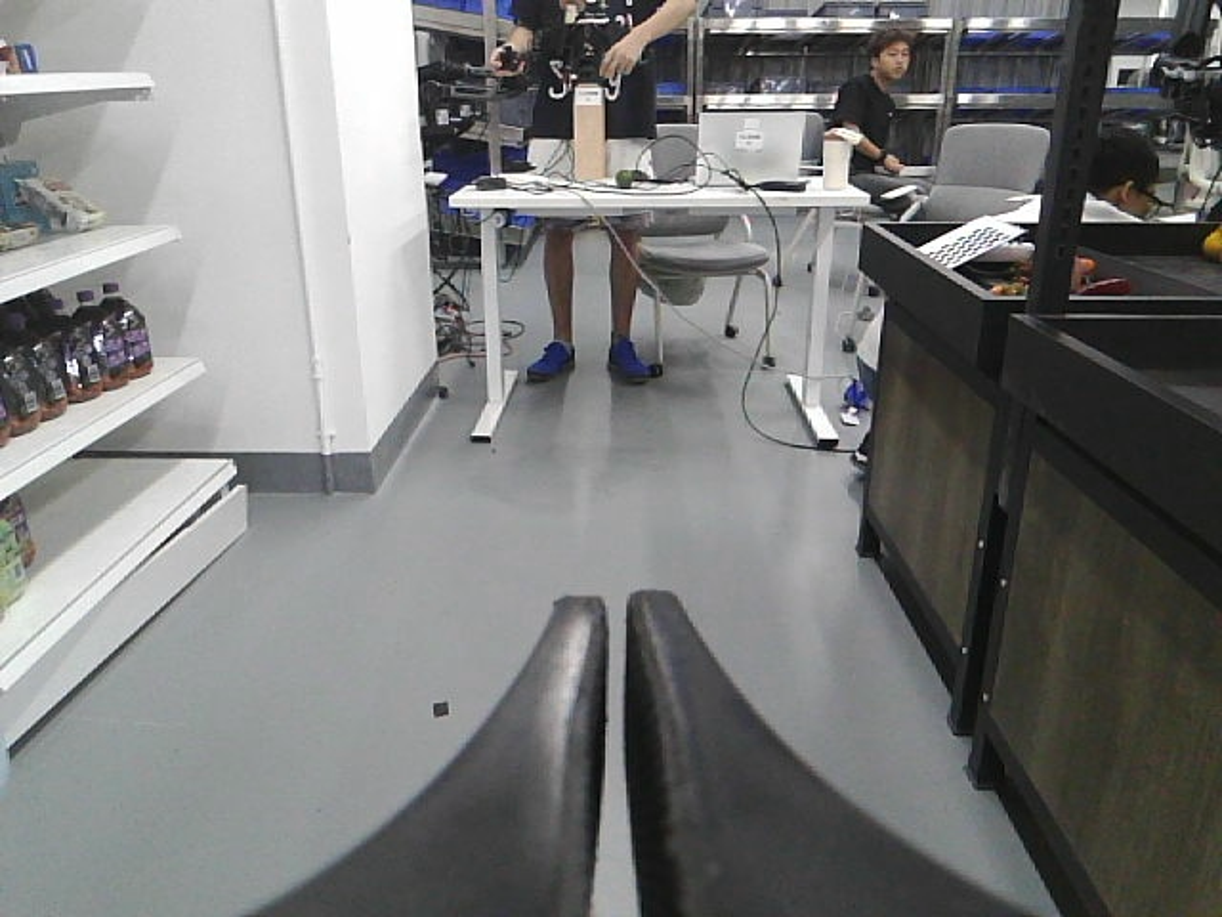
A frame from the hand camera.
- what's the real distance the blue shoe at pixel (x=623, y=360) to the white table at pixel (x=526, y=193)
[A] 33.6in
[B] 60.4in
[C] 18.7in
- [A]
